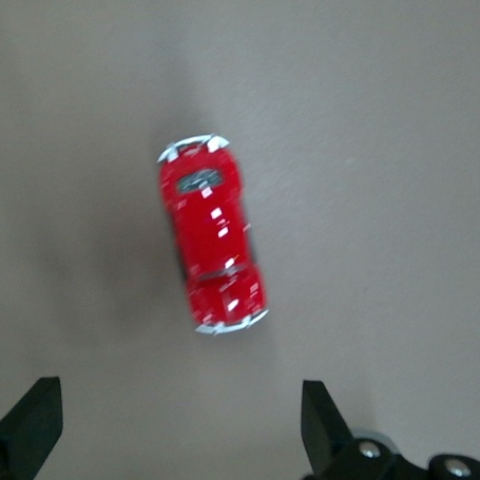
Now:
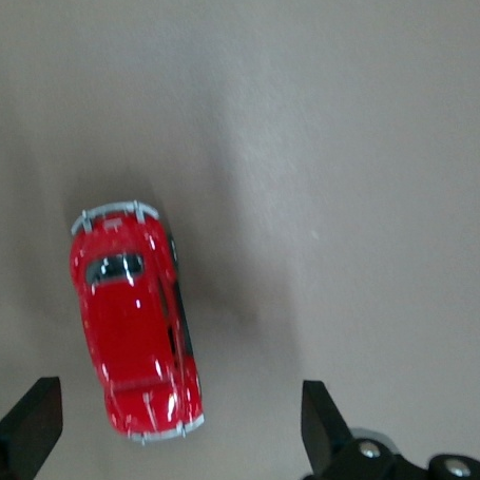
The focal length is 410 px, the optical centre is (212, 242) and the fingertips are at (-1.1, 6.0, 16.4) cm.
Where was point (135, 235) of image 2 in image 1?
[213, 159]
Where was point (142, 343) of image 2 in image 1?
[220, 242]
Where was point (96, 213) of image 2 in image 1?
[181, 144]
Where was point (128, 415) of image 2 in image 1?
[206, 305]
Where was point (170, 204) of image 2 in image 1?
[236, 138]
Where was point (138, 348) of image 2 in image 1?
[217, 246]
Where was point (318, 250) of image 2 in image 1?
[352, 173]
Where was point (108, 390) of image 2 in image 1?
[192, 284]
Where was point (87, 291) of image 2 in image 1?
[174, 205]
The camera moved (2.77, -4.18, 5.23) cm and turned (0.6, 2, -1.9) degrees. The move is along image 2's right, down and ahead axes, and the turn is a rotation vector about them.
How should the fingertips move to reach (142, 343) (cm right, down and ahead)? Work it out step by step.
In image 1: (220, 242)
Lens distortion: small
Without the rotation = (220, 242) rotated by (-0.6, -2, 1.9) degrees = (206, 246)
Shift in y = 246 - 343 = -97 px
Pixels from centre = 246 - 242 = 4 px
Depth = (focal length · move down - pixels from centre · move ahead) / shift = (410 · (-4.18) - 4 · 5.23) / (-97) = (-1713.8 - 20.92) / (-97) = -1734.72 / (-97) = 17.9 cm
Right of the camera = (x - centre x) · depth / focal length = (142 - 212) · 17.9 / 410 = -3.1 cm
Down from the camera = (y - centre y) · depth / focal length = (343 - 242) · 17.9 / 410 = 4.4 cm
From the fingertips = (right, down, depth) - fingertips = (-3.1, 4.4, 17.9) - (-1.1, 6.0, 16.4) = (-2.0, -1.6, 1.5) cm
Between the fingers? no
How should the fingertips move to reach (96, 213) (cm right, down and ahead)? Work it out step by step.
In image 1: (181, 144)
Lens distortion: small
Without the rotation = (181, 144) rotated by (-0.6, -2, 1.9) degrees = (170, 147)
Shift in x = 170 - 96 = 74 px
Pixels from centre = 170 - 212 = -42 px
Depth = (focal length · move right - pixels from centre · move ahead) / shift = (410 · 2.77 - (-42) · 5.23) / 74 = (1135.7 - (-219.66)) / 74 = 1355.36 / 74 = 18.3 cm
Right of the camera = (x - centre x) · depth / focal length = (96 - 212) · 18.3 / 410 = -5.2 cm
Down from the camera = (y - centre y) · depth / focal length = (213 - 242) · 18.3 / 410 = -1.3 cm
From the fingertips = (right, down, depth) - fingertips = (-5.2, -1.3, 18.3) - (-1.1, 6.0, 16.4) = (-4.1, -7.3, 1.9) cm
Between the fingers? no
